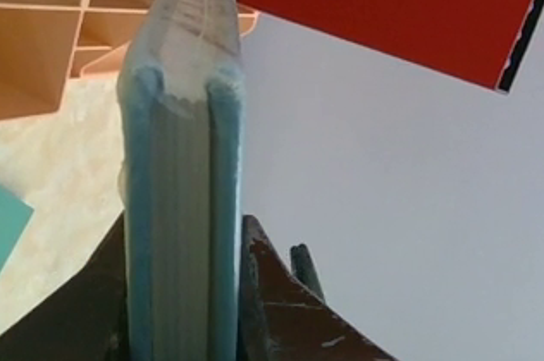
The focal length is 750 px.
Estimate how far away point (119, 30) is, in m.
0.495
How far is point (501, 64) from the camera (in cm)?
37.0
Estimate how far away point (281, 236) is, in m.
0.851
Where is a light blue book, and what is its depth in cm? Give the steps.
Location: (179, 86)
Endpoints: (126, 237), (238, 231)
Apparent size = √((238 - 126)² + (237 - 231)²) = 112 px
Real size ≈ 1.1 cm
Distance = focal length × real size / apparent size = 750 × 1.1 / 112 = 7.4 cm
